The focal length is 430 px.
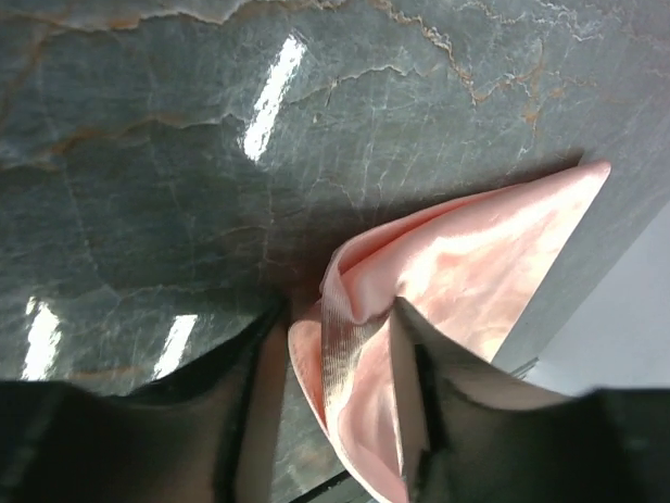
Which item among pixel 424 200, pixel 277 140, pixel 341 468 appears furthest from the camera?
pixel 341 468

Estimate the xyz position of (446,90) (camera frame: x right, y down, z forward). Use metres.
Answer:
(0.036, -0.051, 0.135)

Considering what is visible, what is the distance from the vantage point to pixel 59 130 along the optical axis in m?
0.075

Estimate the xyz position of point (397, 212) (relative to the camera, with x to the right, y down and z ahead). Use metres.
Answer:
(0.024, -0.015, 0.161)

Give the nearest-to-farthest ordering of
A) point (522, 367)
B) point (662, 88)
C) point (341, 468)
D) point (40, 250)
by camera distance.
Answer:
point (40, 250)
point (662, 88)
point (341, 468)
point (522, 367)

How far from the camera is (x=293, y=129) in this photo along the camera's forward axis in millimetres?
107

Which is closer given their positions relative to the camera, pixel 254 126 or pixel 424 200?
pixel 254 126

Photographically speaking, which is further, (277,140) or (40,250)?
(277,140)

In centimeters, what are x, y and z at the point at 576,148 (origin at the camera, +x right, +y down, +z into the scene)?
(13.9, -5.9, 24.1)

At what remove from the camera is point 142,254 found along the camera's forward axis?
0.333ft

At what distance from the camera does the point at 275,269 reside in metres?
0.136

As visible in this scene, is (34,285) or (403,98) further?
(403,98)

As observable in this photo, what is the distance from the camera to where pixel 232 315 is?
0.447 ft

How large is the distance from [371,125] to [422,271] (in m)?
0.068

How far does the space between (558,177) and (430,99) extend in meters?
0.130

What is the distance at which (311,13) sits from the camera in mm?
91

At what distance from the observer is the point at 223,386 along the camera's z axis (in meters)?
0.076

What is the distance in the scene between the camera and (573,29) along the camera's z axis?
162 mm

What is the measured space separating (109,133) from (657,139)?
423 mm

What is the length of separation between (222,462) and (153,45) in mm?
72

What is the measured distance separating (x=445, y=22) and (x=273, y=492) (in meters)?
0.274

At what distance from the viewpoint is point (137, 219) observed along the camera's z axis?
95 mm

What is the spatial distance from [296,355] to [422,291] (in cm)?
6.6
